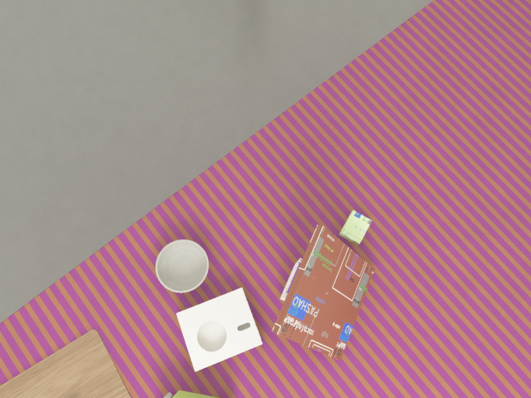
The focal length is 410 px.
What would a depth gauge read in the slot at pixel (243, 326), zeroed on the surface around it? ~1.5 cm.
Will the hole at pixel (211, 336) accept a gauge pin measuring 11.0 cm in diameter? No.
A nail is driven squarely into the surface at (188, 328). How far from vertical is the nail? ~0 degrees.
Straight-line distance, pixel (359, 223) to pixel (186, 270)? ~33.8 cm.
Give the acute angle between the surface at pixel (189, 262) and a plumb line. ~90 degrees.
